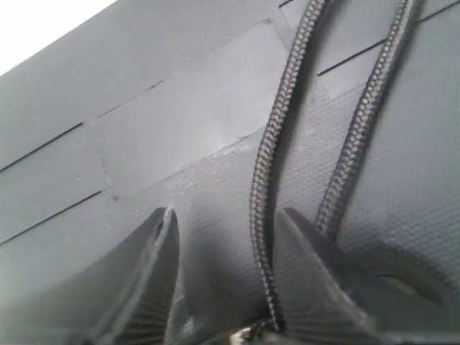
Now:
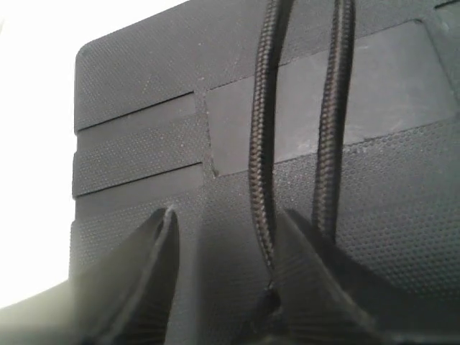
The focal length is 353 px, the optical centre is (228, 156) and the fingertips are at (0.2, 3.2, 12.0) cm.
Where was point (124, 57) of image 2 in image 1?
[9, 104]
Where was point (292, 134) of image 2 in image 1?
[178, 147]
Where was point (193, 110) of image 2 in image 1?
[85, 141]
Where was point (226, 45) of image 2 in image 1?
[108, 70]
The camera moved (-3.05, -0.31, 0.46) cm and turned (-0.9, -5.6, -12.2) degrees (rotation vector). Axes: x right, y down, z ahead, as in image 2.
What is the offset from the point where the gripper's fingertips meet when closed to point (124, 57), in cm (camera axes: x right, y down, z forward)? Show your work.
Same point in image 1: (9, 104)
Lens distortion: small
Corrected for the turn = (9, 104) rotated by (0.9, 5.6, 12.2) degrees = (69, 62)
Shift in x = 69 - 124 = -55 px
Pixels from centre = 69 - 228 = -159 px
Depth = (focal length * move right - pixels from centre * move ahead) / shift = (353 * (-3.05) - (-159) * 0.46) / (-55) = (-1076.65 - (-73.14)) / (-55) = -1003.51 / (-55) = 18.2 cm
Right of the camera = (x - centre x) * depth / focal length = (124 - 228) * 18.2 / 353 = -5.4 cm
Down from the camera = (y - centre y) * depth / focal length = (57 - 156) * 18.2 / 353 = -5.1 cm
From the fingertips = (right, down, depth) - fingertips = (-5.4, -5.1, 18.2) - (0.2, 3.2, 12.0) = (-5.6, -8.3, 6.2) cm
Between the fingers? no
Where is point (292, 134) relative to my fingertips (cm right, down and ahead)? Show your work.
Same point in image 1: (178, 147)
Lens distortion: small
Corrected for the turn = (178, 147) rotated by (0.9, 5.6, 12.2) degrees = (216, 135)
Shift in x = 216 - 292 = -76 px
Pixels from centre = 216 - 228 = -12 px
Depth = (focal length * move right - pixels from centre * move ahead) / shift = (353 * (-3.05) - (-12) * 0.46) / (-76) = (-1076.65 - (-5.52)) / (-76) = -1071.13 / (-76) = 14.1 cm
Right of the camera = (x - centre x) * depth / focal length = (292 - 228) * 14.1 / 353 = 2.6 cm
Down from the camera = (y - centre y) * depth / focal length = (134 - 156) * 14.1 / 353 = -0.9 cm
From the fingertips = (right, down, depth) - fingertips = (2.6, -0.9, 14.1) - (0.2, 3.2, 12.0) = (2.4, -4.1, 2.1) cm
Between the fingers? no
